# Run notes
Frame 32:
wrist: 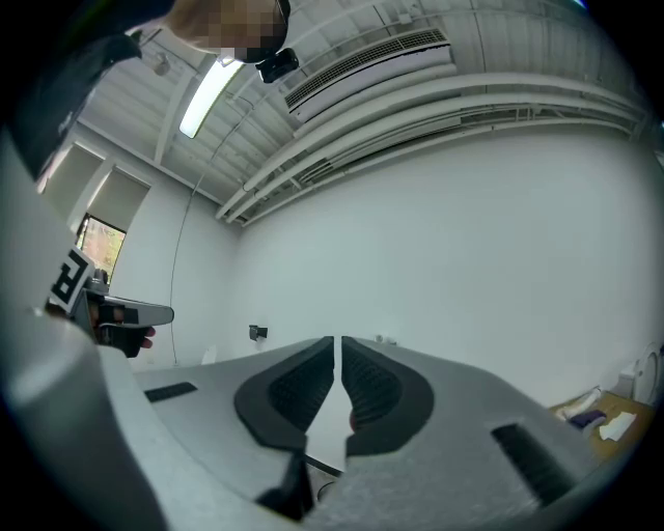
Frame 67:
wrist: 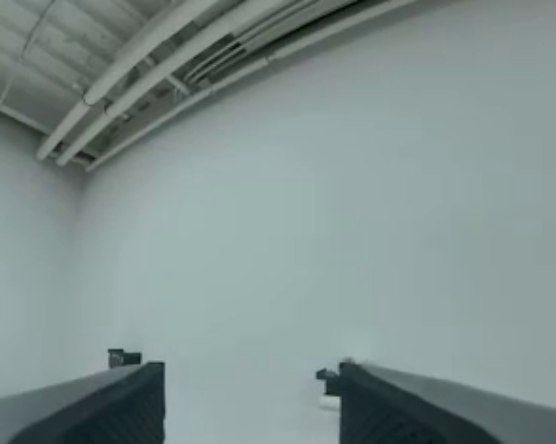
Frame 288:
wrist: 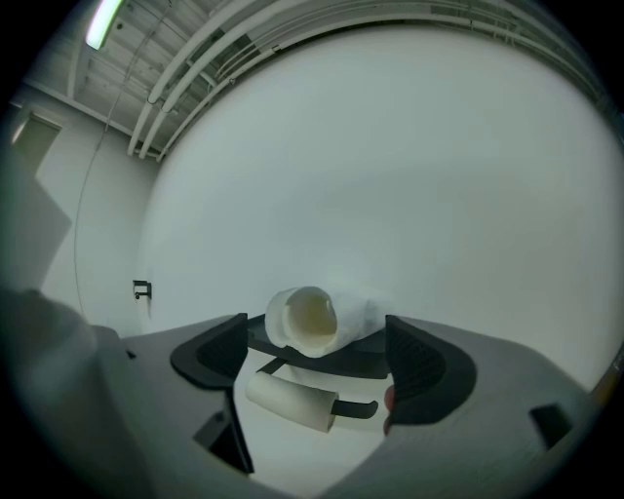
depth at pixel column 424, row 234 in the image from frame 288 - 0.5 ft
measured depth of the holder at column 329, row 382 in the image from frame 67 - 2.5 ft
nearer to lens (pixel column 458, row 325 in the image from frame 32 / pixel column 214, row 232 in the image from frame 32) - Pixel column 458, row 325 in the image from frame 32
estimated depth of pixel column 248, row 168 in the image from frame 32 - 5.6 ft
